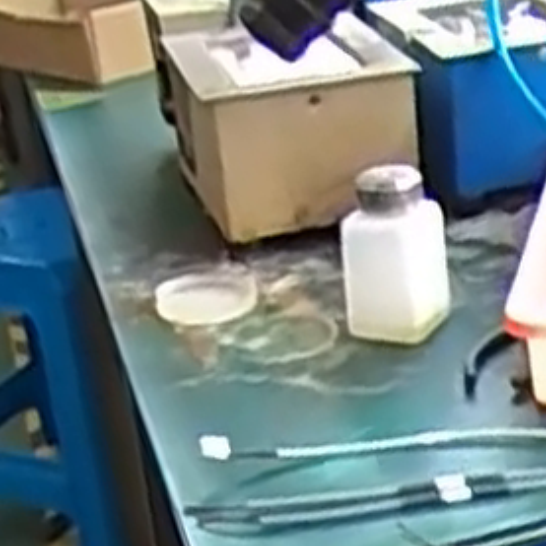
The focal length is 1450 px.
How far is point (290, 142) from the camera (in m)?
1.111
